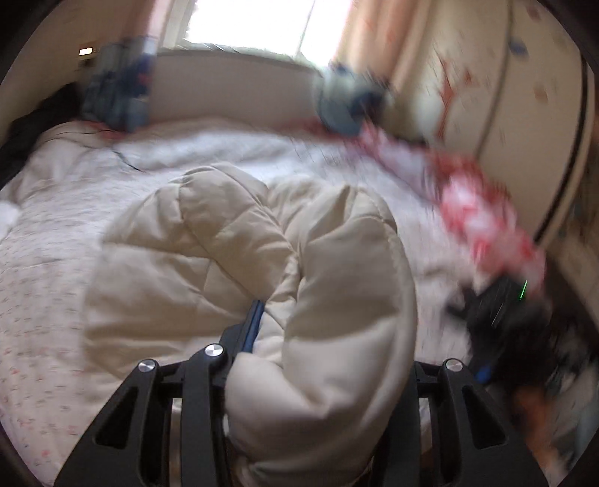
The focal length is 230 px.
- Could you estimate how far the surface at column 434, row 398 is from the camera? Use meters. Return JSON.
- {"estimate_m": 0.063}
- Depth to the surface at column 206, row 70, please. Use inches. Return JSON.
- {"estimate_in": 29.6}
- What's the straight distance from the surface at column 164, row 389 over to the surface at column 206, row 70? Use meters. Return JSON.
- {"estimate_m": 1.175}
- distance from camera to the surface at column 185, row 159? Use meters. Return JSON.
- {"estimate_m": 0.655}
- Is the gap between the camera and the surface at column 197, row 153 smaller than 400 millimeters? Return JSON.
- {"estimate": false}
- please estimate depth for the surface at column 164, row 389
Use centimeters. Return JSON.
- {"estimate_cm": 6.4}
